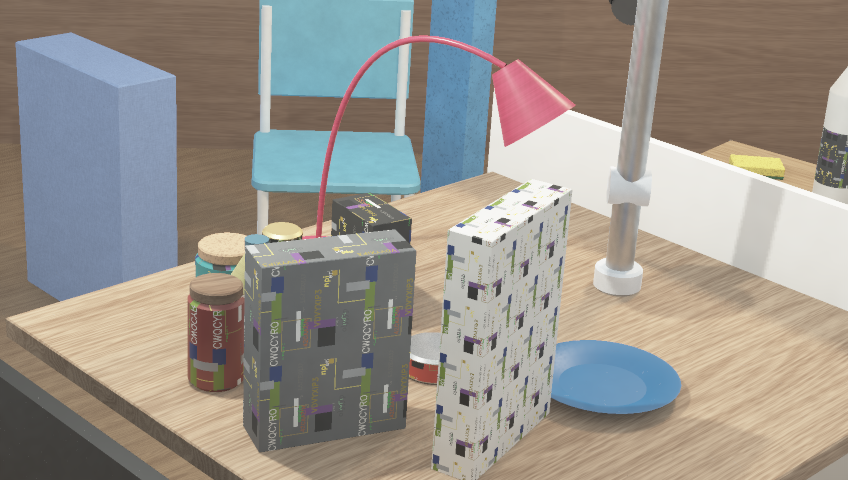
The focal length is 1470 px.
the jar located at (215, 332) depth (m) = 1.75
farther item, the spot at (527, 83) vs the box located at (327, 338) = spot at (527, 83)
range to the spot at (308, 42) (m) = 4.05
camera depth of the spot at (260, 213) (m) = 3.82
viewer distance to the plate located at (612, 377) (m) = 1.88
